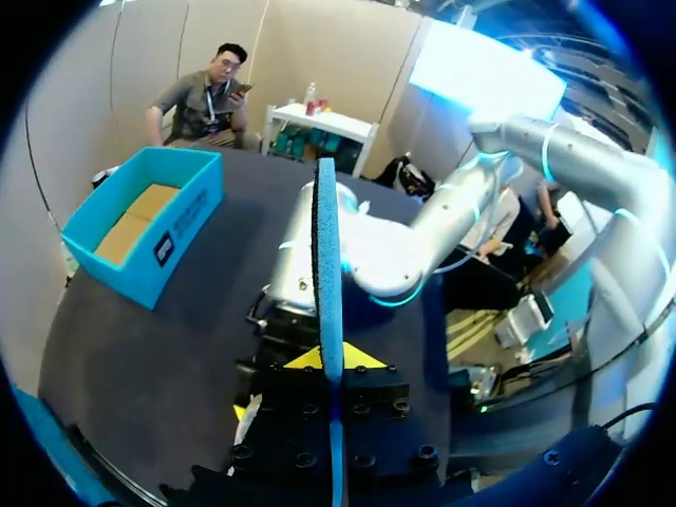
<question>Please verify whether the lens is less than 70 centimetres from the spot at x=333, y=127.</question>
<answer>no</answer>
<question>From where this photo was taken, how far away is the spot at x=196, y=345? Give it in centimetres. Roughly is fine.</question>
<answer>32 centimetres</answer>
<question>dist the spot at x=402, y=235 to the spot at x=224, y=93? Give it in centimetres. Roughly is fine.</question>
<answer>150 centimetres</answer>
